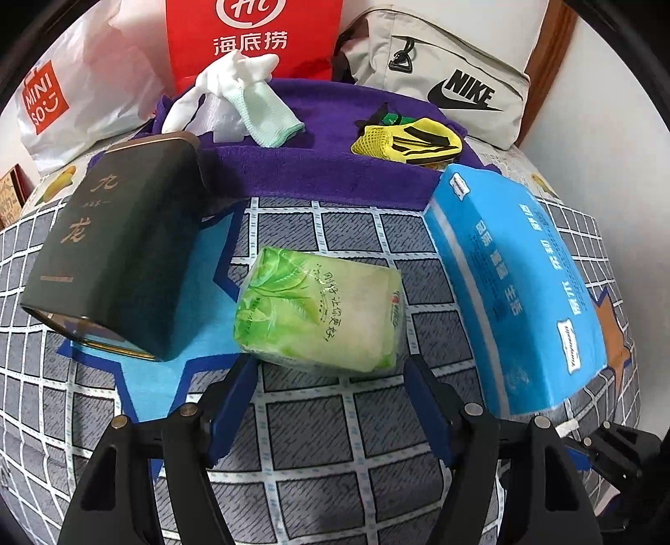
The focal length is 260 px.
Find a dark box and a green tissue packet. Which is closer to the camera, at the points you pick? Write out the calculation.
Dark box: at (113, 252), depth ~ 7.4 cm
Green tissue packet: at (318, 306), depth ~ 11.4 cm
Depths: 7.4 < 11.4
Closer: dark box
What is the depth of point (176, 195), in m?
0.111
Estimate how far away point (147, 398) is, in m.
0.101
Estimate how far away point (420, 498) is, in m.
0.094
